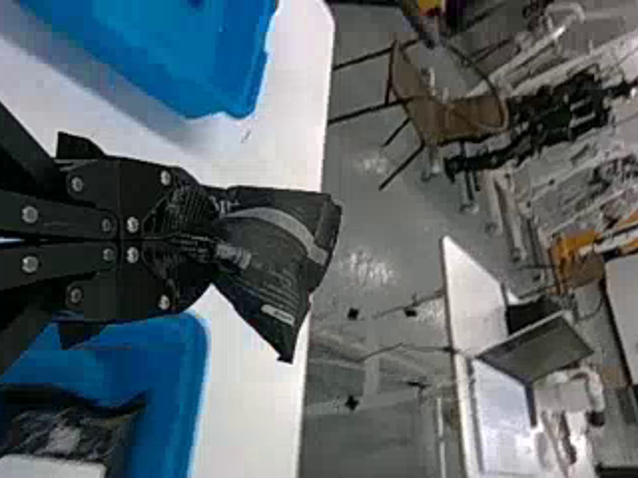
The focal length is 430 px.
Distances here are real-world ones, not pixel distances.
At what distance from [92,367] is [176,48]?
34.6 centimetres

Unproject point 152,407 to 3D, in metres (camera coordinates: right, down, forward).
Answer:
(-0.120, 0.122, 0.322)

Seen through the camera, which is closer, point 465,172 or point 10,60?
point 10,60

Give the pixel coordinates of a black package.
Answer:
(268, 255)

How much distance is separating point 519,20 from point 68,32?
15.553 feet

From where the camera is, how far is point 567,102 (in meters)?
2.696

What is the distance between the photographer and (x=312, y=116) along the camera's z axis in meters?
0.687

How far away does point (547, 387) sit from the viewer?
49.65 inches

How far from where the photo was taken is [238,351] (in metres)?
0.448

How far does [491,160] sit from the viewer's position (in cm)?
317.8

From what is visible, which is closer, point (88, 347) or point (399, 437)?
point (88, 347)

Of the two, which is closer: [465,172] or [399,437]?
[399,437]

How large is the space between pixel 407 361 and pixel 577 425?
2.404 feet

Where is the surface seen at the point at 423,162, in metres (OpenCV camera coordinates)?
(0.752, -0.551, 3.054)

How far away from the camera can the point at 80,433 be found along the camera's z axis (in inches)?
11.10

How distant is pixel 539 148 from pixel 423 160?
864 mm

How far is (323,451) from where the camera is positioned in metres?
1.544

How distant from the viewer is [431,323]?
242.6cm
